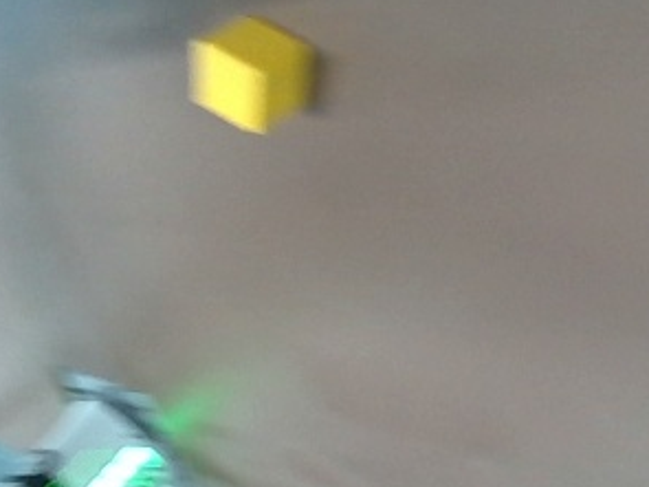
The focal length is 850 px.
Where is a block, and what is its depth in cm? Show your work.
Pixel: (249, 69)
Edge pixels: (226, 120), (274, 26)
Size in the image = sqrt((274 - 226)^2 + (120 - 26)^2) = 106 px
Actual size: about 6.6 cm
Depth = focal length * actual size / size in the image = 850 * 6.6 / 106 = 52.9 cm
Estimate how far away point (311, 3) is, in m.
0.513
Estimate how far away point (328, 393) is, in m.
0.753
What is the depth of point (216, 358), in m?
0.829
